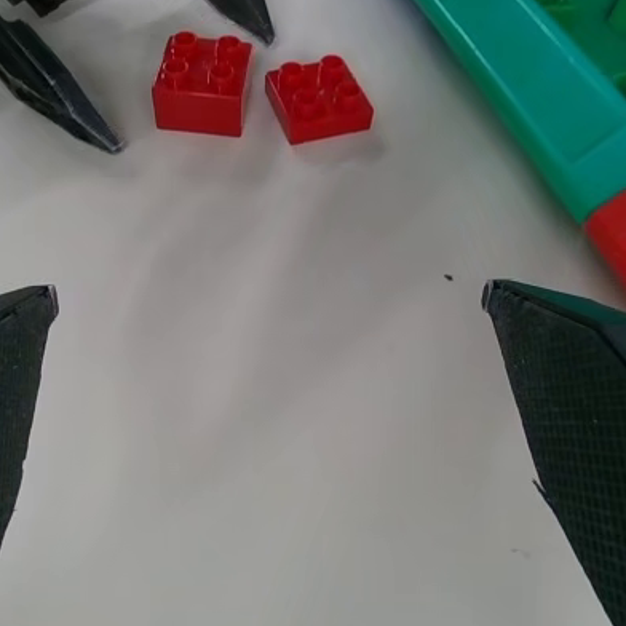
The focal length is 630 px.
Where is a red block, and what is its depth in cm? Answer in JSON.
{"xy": [318, 101], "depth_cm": 22.7}
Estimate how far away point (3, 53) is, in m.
0.214
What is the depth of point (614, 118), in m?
0.176
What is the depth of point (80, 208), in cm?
21.3
